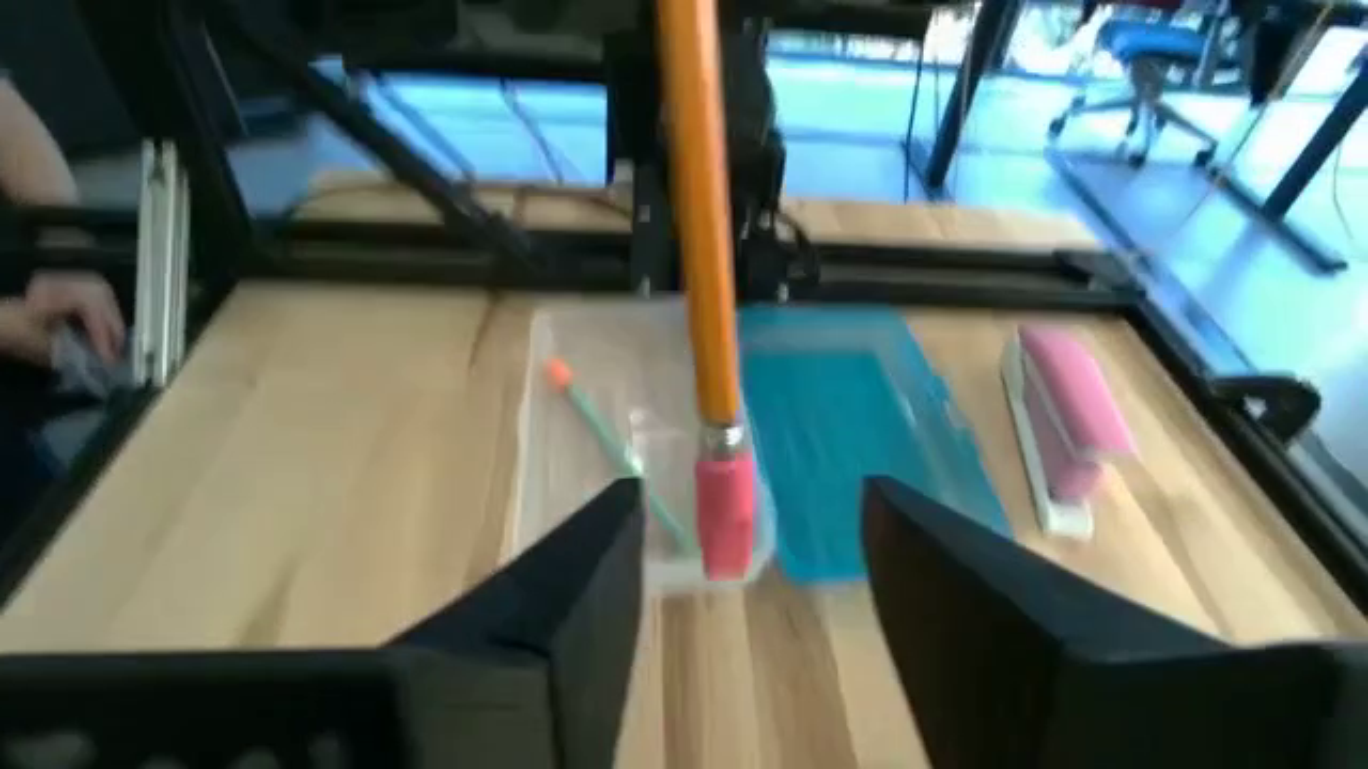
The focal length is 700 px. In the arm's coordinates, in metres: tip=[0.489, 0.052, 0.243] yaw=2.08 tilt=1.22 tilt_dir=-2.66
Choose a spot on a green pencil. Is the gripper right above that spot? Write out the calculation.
Green pencil: pixel (605, 434)
Spot straight below the gripper: below the picture
Gap right in the picture: about -0.046 m
Gap up in the picture: about 0.250 m
Picture right, in the arm's axes = (cos(yaw), sin(yaw)) = (cos(2.08), sin(2.08)) = (-0.487, 0.873)
Picture up, in the arm's axes = (-sin(yaw), cos(yaw)) = (-0.873, -0.487)
Move = gap right * picture right + gap up * picture up = -0.046 * (-0.487, 0.873) + 0.250 * (-0.873, -0.487) = (-0.196, -0.162) m
Goal = tip + move = (0.489, 0.052) + (-0.196, -0.162) = (0.293, -0.110) m
Distance to move = sqrt((-0.196)^2 + (-0.162)^2) = 0.254 m
Lined up (within 0.02 m)? 0.254 >= 0.02, so no
